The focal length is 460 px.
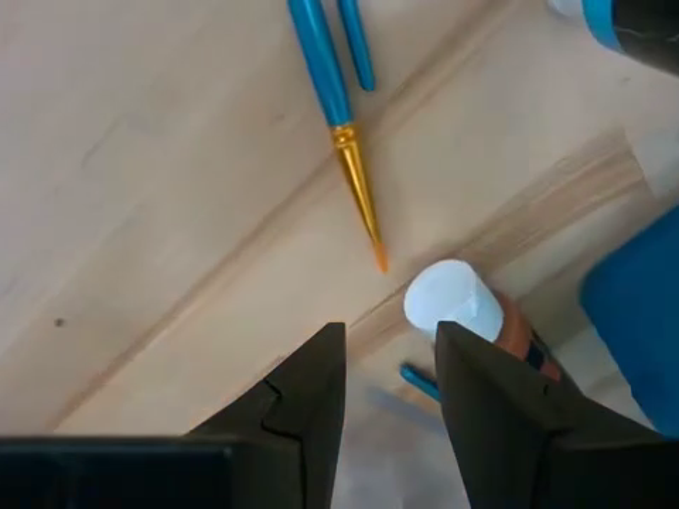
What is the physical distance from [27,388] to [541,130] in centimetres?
20.1

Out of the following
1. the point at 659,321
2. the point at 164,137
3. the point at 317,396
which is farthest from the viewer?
the point at 659,321

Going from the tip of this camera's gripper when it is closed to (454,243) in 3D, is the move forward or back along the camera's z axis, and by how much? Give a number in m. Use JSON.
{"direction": "forward", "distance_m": 0.051}

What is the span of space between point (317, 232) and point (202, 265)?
0.04 metres

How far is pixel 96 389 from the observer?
0.580 feet

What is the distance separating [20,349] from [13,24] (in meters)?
0.11

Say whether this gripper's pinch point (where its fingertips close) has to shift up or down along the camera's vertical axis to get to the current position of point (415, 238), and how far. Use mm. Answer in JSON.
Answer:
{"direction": "up", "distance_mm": 26}

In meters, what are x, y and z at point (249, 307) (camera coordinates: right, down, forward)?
(-0.032, 0.019, 0.164)

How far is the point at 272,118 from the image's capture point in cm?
12.5

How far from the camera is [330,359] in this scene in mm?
83

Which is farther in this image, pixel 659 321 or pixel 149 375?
pixel 149 375

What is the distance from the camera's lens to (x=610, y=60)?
0.13 m

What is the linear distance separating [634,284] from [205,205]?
0.496ft

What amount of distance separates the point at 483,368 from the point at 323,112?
0.264 feet

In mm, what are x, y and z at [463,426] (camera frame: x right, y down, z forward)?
(24, 33, 87)

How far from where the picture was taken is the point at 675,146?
149 mm

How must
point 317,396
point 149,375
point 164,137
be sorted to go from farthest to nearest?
point 149,375 > point 164,137 > point 317,396

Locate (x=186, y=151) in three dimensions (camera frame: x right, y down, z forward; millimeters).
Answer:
(-42, -28, 127)

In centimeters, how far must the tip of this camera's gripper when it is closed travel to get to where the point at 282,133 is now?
6.4

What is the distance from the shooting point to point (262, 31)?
0.368 feet

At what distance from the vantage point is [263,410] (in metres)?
0.06

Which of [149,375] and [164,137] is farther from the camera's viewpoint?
[149,375]

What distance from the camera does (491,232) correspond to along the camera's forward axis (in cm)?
15.9

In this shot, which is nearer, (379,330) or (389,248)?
(389,248)

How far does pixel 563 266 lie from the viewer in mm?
174

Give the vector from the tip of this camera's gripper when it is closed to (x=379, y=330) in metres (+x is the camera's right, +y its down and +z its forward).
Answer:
(0.003, 0.010, 0.071)

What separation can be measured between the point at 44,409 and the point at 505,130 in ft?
0.65
